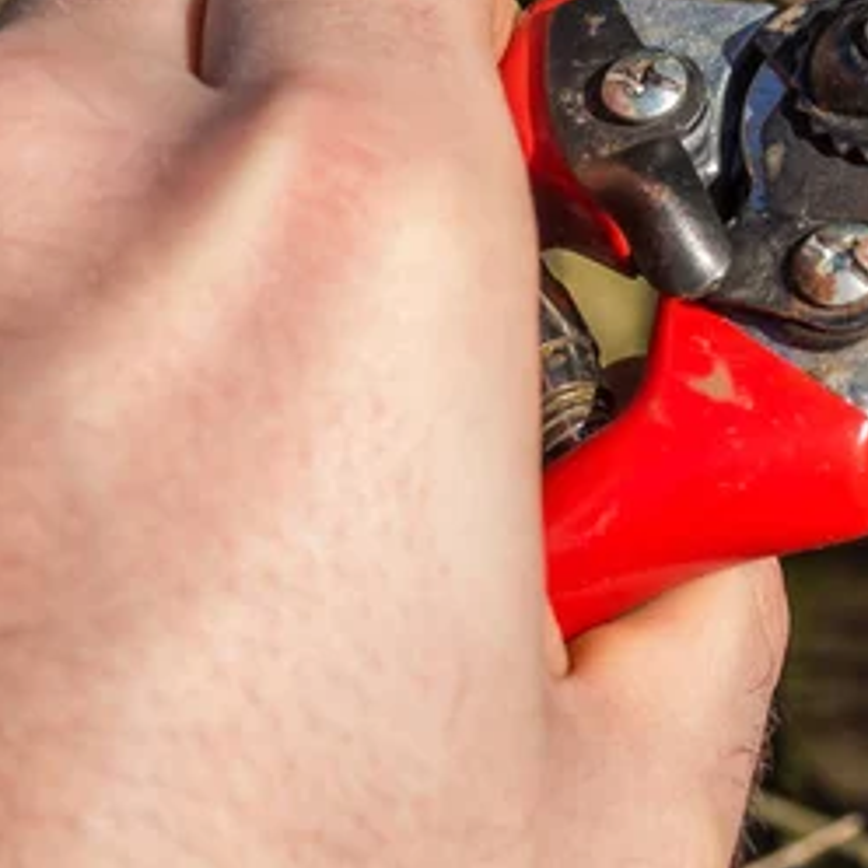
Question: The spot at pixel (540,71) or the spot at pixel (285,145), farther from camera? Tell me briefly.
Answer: It would be the spot at pixel (540,71).

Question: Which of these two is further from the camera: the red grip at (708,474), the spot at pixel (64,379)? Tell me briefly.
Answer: The red grip at (708,474).

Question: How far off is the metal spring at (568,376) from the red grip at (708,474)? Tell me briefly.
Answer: The distance is about 2.0 centimetres.

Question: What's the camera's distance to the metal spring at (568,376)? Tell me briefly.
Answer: About 34.0 centimetres from the camera.

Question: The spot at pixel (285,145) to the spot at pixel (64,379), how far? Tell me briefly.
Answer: roughly 2.6 centimetres

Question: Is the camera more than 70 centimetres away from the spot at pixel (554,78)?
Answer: No

